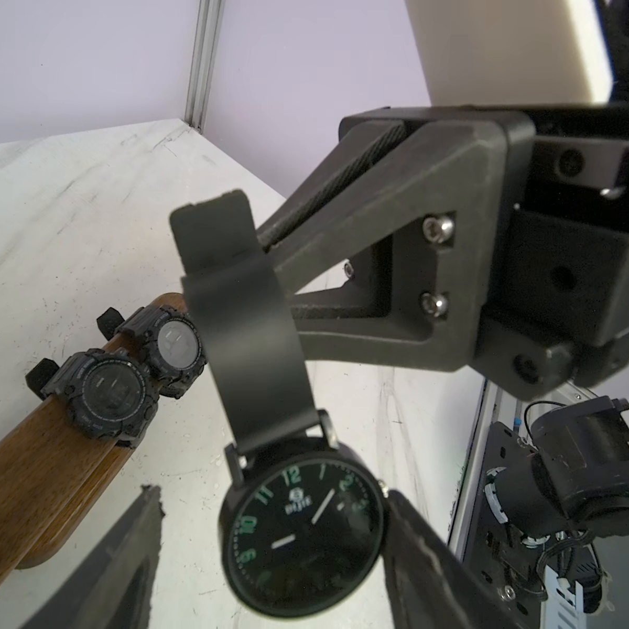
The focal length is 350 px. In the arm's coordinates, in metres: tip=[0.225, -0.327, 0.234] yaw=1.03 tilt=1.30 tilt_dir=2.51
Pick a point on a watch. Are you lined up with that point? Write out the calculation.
Watch: at (302, 522)
Spot straight below the gripper: (275, 509)
Error right in the image: about 0.000 m
Error up in the image: about -0.008 m
Image right, in the arm's axes = (cos(yaw), sin(yaw)) = (cos(1.03), sin(1.03)) = (0.515, 0.857)
Image up, in the arm's axes = (-sin(yaw), cos(yaw)) = (-0.857, 0.515)
Move = error right * image right + error up * image up = 0.000 * (0.515, 0.857) + (-0.008) * (-0.857, 0.515) = (0.007, -0.004) m
New position = tip + move = (0.225, -0.327) + (0.007, -0.004) = (0.232, -0.331) m
Distance to move = sqrt(0.007^2 + (-0.004)^2) = 0.008 m
Lined up (within 0.02 m)? 0.008 < 0.02, so yes
